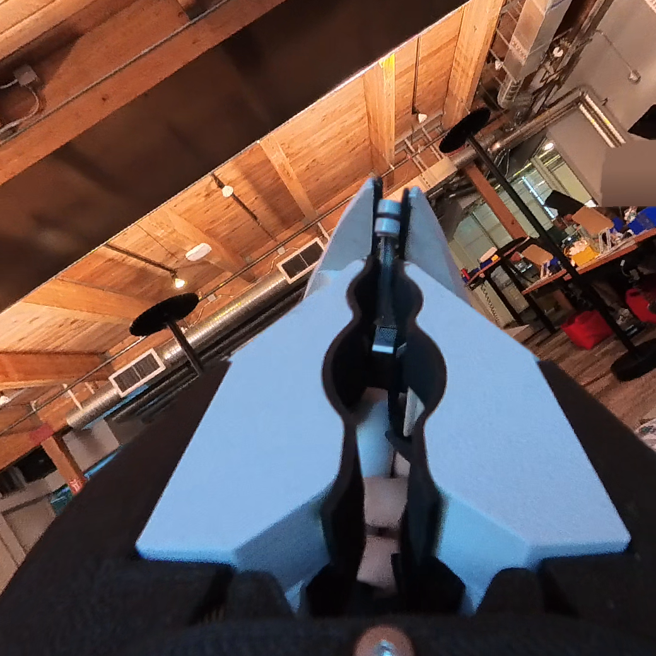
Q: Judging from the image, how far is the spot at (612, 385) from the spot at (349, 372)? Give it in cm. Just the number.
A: 349.6
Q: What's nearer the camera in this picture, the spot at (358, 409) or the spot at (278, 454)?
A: spot at (278, 454)
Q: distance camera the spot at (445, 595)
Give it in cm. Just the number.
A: 15.6
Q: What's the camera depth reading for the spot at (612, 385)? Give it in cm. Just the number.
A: 305.6
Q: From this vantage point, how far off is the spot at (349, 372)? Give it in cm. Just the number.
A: 10.5
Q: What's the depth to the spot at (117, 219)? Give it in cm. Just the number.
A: 300.1
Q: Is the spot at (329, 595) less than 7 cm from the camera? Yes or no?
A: no
